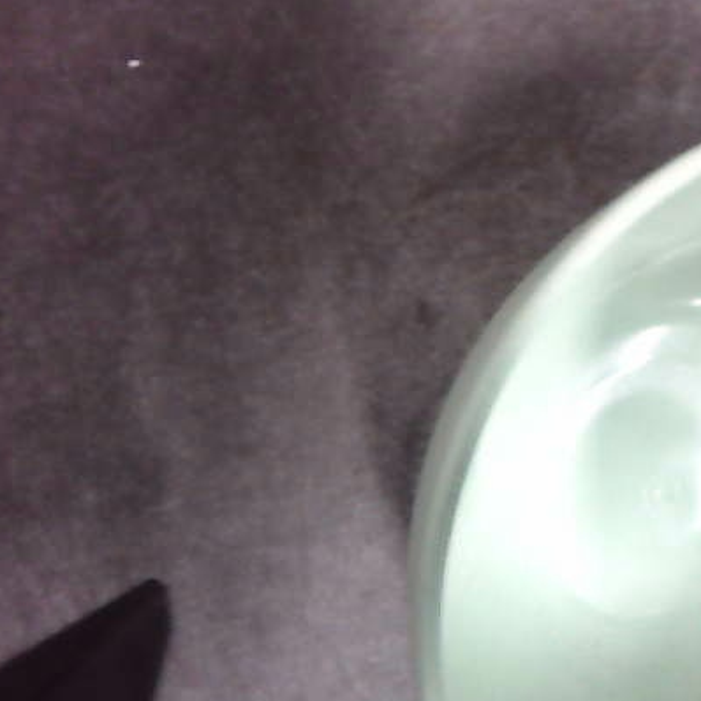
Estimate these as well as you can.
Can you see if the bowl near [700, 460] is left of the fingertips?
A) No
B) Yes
A
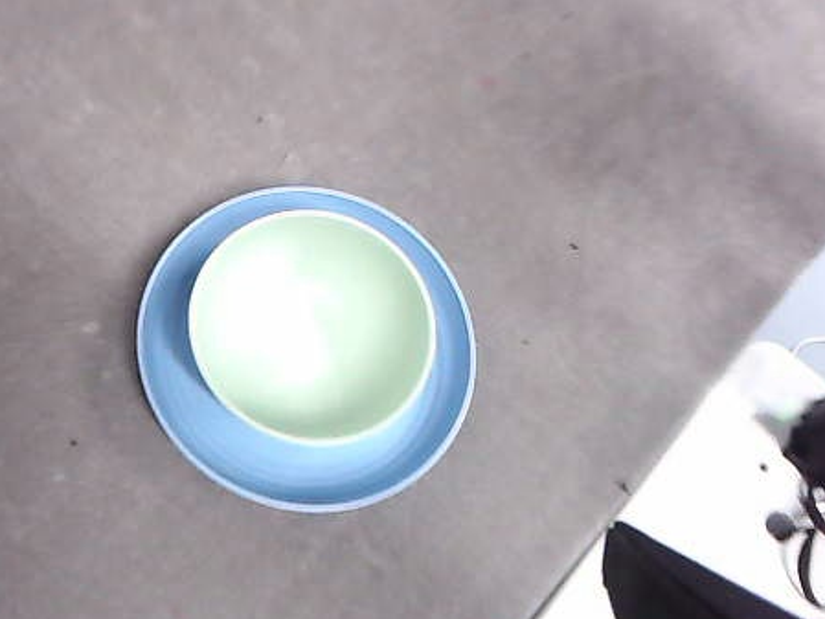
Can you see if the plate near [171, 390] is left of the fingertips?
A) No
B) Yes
B
